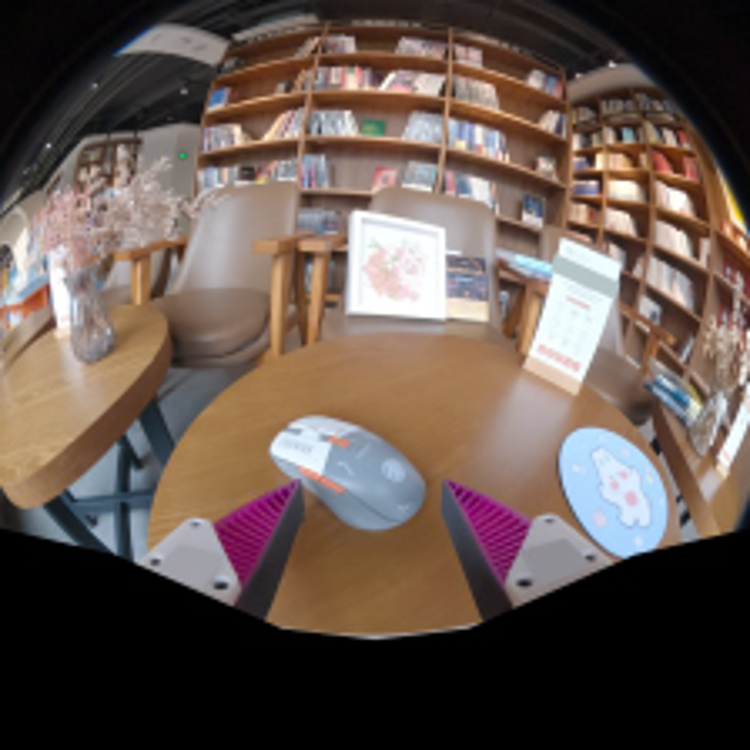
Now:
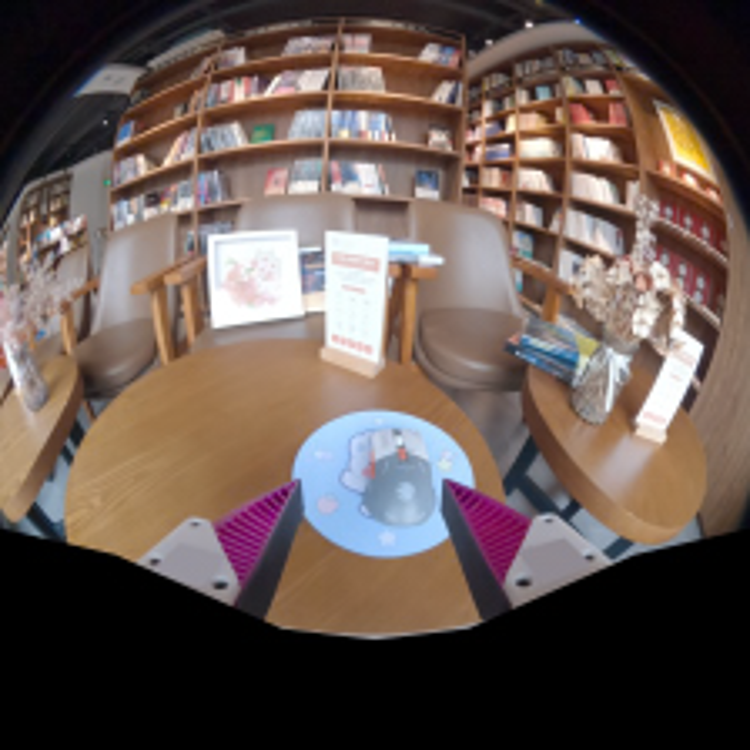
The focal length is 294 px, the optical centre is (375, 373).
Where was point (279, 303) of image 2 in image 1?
[421, 301]
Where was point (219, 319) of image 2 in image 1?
[356, 304]
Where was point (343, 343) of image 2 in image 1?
[549, 355]
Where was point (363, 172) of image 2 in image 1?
[477, 187]
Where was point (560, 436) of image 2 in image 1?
[689, 464]
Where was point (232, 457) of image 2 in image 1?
[492, 469]
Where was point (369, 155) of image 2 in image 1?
[479, 171]
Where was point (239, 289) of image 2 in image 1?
[381, 276]
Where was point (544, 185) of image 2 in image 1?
[629, 229]
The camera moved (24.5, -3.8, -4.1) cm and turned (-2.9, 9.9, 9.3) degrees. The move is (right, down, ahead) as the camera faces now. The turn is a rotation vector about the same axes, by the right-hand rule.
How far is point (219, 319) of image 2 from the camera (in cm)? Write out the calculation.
Same point in image 1: (356, 304)
Lens distortion: too large to triangulate
Estimated depth ≈ 75.5 cm
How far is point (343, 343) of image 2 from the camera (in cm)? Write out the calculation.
Same point in image 1: (549, 355)
Lens distortion: too large to triangulate
Estimated depth ≈ 48.1 cm
